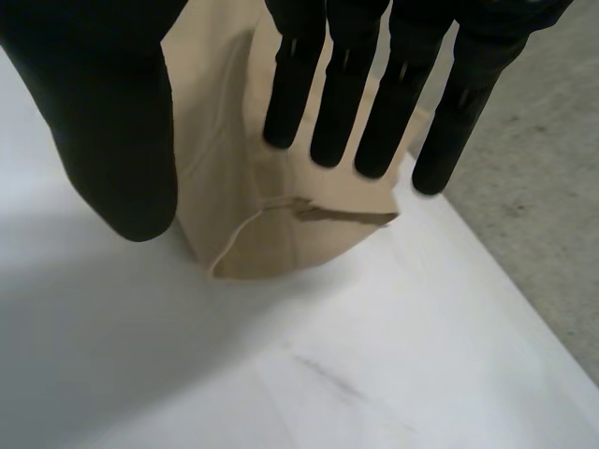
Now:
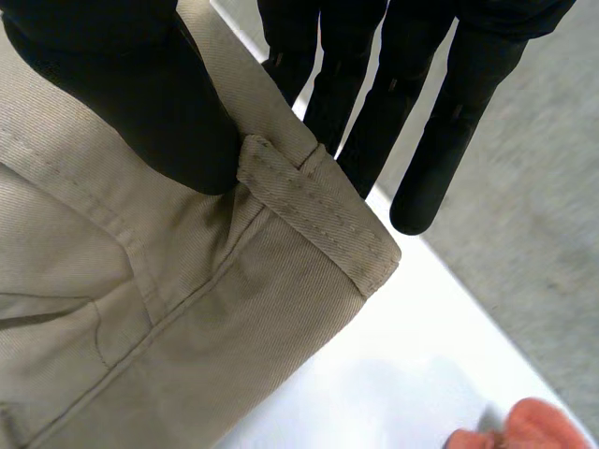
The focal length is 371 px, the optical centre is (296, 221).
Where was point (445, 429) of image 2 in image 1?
out of view
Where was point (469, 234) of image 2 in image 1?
[543, 247]
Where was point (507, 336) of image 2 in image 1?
[580, 365]
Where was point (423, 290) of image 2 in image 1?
[507, 303]
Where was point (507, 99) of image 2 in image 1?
out of view
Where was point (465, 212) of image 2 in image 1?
[540, 223]
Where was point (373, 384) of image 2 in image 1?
[513, 407]
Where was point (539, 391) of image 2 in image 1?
out of view
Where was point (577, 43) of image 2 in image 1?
out of view
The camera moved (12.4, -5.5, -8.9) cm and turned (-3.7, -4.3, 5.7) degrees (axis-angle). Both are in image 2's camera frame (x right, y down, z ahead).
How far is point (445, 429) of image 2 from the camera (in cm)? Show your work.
Match in image 1: out of view, so can't triangulate
Estimated depth ≈ 38.0 cm
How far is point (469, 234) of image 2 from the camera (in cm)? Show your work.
Match in image 1: (543, 247)
Lens distortion: small
Corrected for the turn = (543, 247) rotated by (3.7, 4.3, -5.7) degrees = (586, 196)
Disparity in x = 586 - 469 = 117 px
Pixels from centre = 586 - 296 = 290 px
Depth = (focal length · move right - pixels from centre · move ahead) / disparity = (371 · 12.4 - 290 · (-8.9)) / 117 = (4600.4 - (-2581)) / 117 = 7181.4 / 117 = 61.4 cm
